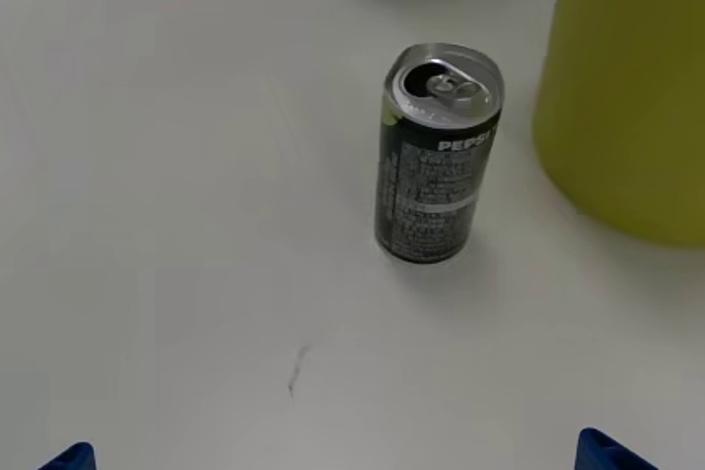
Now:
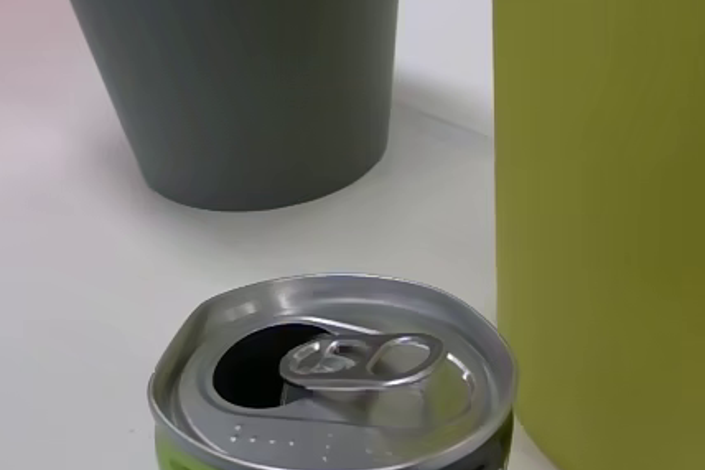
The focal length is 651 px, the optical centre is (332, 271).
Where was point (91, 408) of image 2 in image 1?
[294, 82]
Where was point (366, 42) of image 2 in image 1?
out of view
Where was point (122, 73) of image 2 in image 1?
out of view
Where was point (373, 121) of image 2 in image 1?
out of view
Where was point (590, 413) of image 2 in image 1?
[572, 131]
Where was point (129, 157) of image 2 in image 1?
out of view
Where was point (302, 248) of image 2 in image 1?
[437, 13]
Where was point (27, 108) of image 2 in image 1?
out of view
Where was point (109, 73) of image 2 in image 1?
out of view
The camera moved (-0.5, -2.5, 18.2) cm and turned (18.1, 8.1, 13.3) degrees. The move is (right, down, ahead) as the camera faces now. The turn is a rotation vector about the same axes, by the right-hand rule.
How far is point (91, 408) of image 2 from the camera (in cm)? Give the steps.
In image 1: (294, 82)
Lens distortion: small
Corrected for the turn = (294, 82) rotated by (-18.1, -8.1, -13.3) degrees = (185, 314)
Disparity in x = 185 - 91 = 94 px
Pixels from centre = 185 - 332 = -147 px
Depth = (focal length * move right - pixels from centre * move ahead) / disparity = (651 * (-0.5) - (-147) * 18.2) / 94 = (-325.5 - (-2675.4)) / 94 = 2349.9 / 94 = 25.0 cm
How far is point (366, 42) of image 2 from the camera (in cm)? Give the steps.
In image 1: out of view, so can't triangulate
Depth ≈ 32.2 cm
